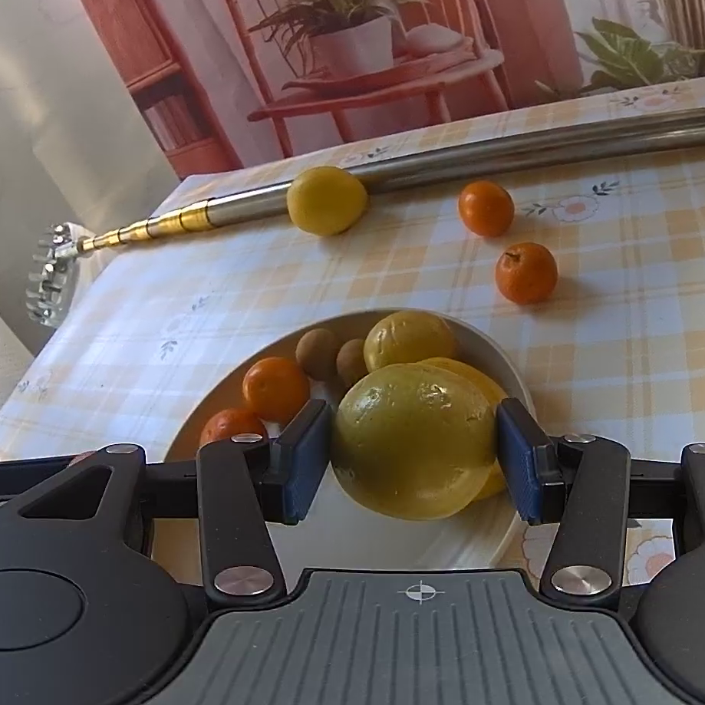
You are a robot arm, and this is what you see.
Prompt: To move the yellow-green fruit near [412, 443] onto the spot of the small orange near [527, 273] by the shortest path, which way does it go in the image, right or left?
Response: right

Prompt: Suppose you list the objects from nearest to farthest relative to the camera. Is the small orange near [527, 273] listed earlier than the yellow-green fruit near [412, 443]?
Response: no

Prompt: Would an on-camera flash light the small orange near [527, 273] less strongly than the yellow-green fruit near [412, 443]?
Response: yes

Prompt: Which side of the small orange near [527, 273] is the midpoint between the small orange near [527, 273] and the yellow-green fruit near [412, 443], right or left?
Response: left

